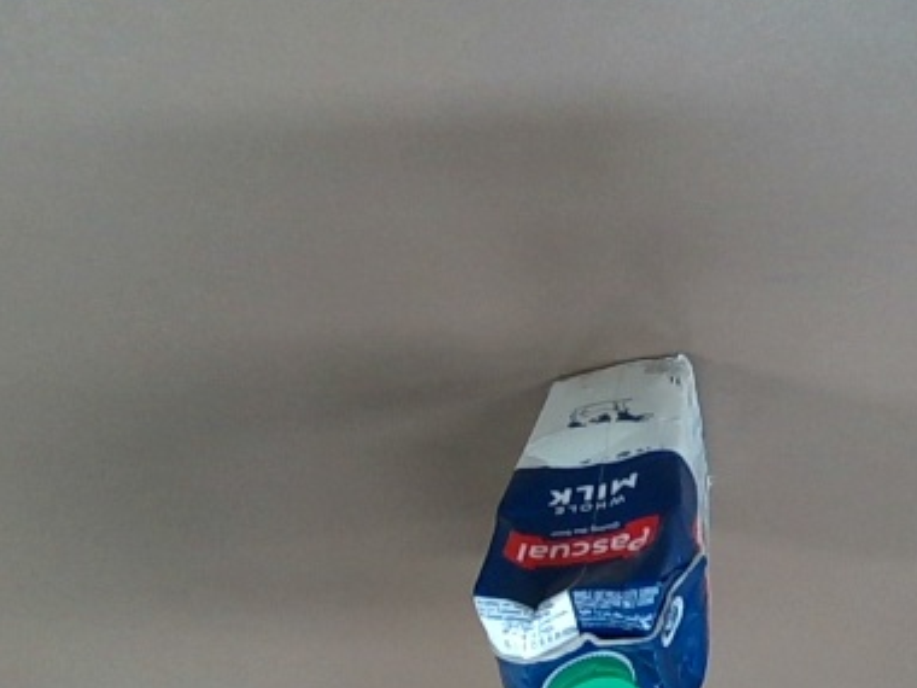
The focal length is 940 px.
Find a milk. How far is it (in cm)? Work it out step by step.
Position in the image: (597, 570)
Edge pixels: (491, 546), (708, 549)
Size in the image = sqrt((708 - 491)**2 + (549 - 546)**2) = 217 px
True size ~ 7.8 cm
Distance = focal length * true size / size in the image = 940 * 7.8 / 217 = 33.8 cm
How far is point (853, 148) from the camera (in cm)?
43.0
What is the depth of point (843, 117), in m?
0.425
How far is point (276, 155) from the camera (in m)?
0.456
